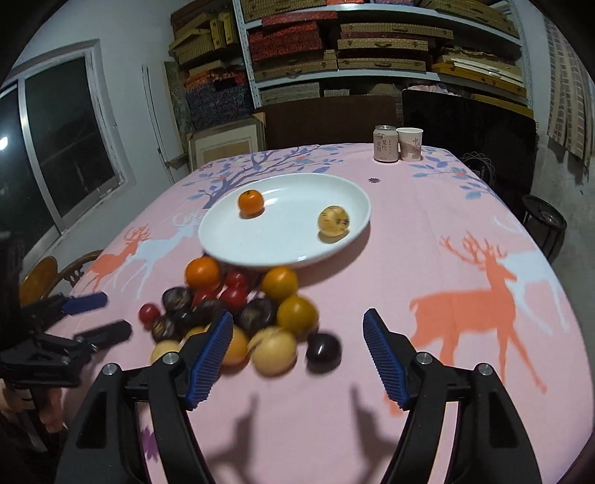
Prompt: If the camera image were flipped horizontally, on which side of the paper cup would the yellow round fruit near x=296, y=313 appear, right or left? Return JSON.
Response: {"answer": "right"}

Prompt: A bar sliding in from the right side of the image would reach which one last, the paper cup or the yellow round fruit near x=296, y=313? Return JSON.
Response: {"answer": "the yellow round fruit"}

Prompt: If the camera may only move in a straight line, which of the paper cup or the pale yellow fruit near x=333, y=219 is the shorter trip to bump? Return JSON.
Response: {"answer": "the pale yellow fruit"}

Prompt: In a nearest-first ordering of the paper cup and the pale yellow fruit near x=333, y=219 by distance from the camera, would placing the pale yellow fruit near x=333, y=219 second be correct or wrong? Return JSON.
Response: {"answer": "wrong"}

